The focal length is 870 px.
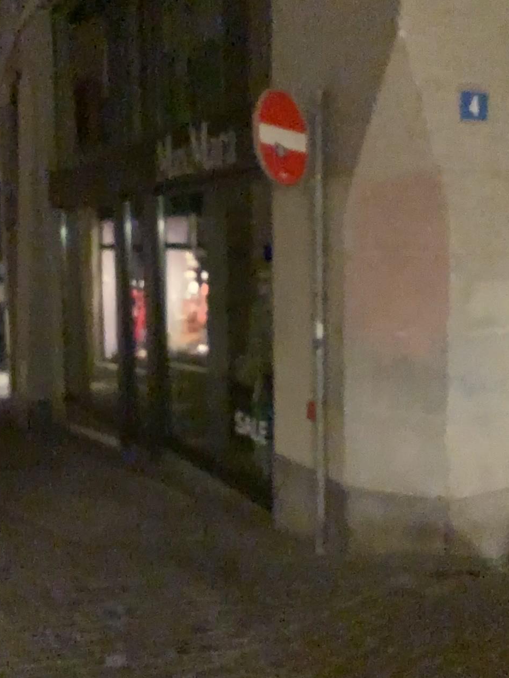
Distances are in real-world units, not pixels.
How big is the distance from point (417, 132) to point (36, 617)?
3.07 metres

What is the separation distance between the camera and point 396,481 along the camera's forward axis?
482 cm

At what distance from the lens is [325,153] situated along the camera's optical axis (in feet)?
16.3

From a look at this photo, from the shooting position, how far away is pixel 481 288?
4754 mm

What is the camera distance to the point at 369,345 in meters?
4.86

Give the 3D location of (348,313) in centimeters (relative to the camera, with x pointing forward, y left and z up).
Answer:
(491, -53, 15)

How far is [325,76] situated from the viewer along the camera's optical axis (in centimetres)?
486

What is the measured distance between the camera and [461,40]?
14.8ft

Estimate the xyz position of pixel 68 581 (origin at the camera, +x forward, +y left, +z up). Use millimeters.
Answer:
(4673, 1004, -1309)

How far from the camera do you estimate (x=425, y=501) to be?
478cm

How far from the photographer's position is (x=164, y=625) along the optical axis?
157 inches

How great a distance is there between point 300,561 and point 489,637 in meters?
1.27

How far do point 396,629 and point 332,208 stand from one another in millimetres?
2262

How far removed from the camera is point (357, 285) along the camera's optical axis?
16.0ft

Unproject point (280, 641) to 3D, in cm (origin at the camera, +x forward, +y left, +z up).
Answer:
(382, -12, -133)

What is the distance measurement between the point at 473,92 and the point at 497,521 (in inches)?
91.8
